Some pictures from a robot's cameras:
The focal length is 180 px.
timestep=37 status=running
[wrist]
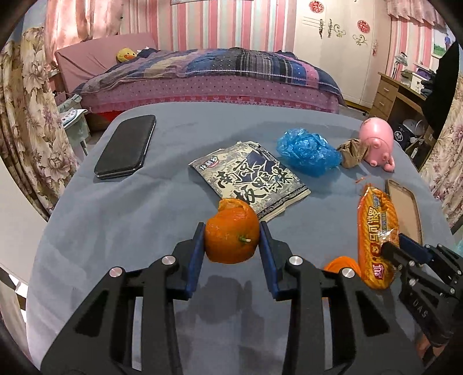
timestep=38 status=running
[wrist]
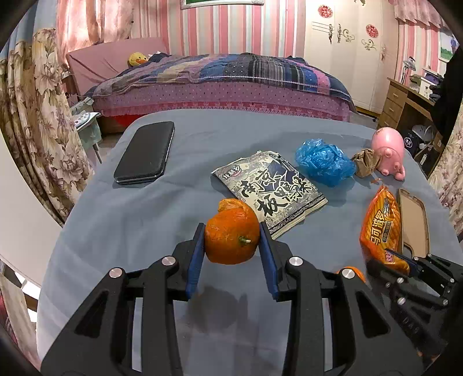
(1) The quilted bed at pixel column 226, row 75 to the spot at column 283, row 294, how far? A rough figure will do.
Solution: 46 in
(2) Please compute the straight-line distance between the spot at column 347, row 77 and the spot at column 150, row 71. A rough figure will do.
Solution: 97 in
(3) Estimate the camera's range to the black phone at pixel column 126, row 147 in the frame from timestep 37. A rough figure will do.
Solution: 9 in
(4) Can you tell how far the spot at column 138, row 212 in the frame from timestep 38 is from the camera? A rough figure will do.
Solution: 7 in
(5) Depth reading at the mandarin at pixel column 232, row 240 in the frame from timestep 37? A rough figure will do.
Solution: 4 in
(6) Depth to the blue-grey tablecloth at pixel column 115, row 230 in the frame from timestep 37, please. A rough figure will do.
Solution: 6 in
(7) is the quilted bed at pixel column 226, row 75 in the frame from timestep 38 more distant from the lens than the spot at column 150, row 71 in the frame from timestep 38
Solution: no
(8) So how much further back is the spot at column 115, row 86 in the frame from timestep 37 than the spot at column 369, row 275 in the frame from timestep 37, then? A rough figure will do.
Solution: 34 in
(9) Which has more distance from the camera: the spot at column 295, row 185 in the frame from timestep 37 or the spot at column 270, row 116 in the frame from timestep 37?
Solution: the spot at column 270, row 116 in the frame from timestep 37
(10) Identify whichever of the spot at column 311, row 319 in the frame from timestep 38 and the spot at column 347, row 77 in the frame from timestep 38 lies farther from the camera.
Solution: the spot at column 347, row 77 in the frame from timestep 38
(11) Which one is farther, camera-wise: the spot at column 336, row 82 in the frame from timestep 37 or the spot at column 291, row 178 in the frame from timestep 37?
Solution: the spot at column 336, row 82 in the frame from timestep 37
